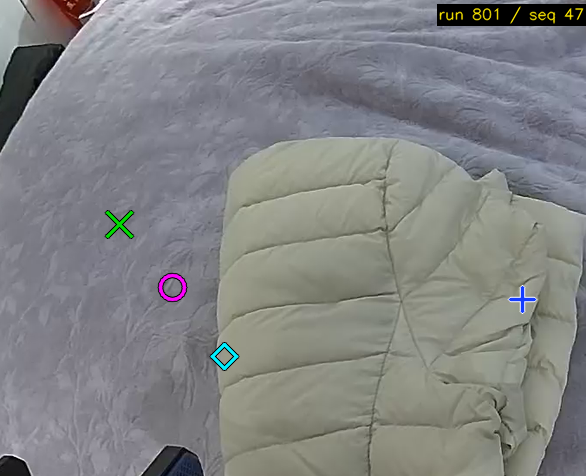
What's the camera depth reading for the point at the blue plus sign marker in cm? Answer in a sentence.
The point at the blue plus sign marker is at a depth of 29.0 centimeters.
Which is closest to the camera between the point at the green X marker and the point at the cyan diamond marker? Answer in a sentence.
Out of the point at the green X marker and the point at the cyan diamond marker, closest to the camera is the point at the cyan diamond marker.
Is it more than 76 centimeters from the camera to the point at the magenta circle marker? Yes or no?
no
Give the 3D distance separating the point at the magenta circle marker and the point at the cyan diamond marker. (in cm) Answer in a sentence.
The real-world distance between the point at the magenta circle marker and the point at the cyan diamond marker is approximately 18.2 centimeters.
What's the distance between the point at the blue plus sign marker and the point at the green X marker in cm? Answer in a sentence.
Measured in 3D, the distance from the point at the blue plus sign marker to the point at the green X marker is 44.8 centimeters.
